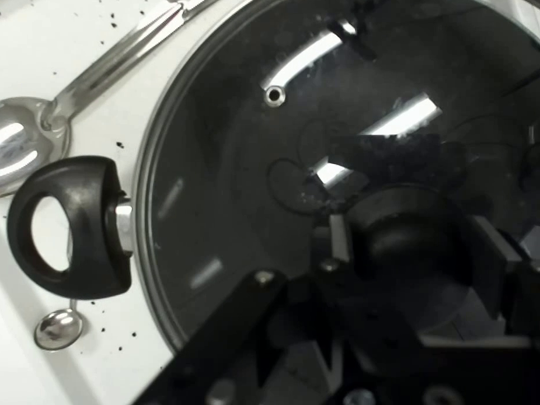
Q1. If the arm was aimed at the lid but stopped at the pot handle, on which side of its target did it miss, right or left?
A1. left

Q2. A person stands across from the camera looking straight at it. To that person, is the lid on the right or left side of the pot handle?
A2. left

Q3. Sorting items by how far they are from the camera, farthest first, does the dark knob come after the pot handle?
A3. yes

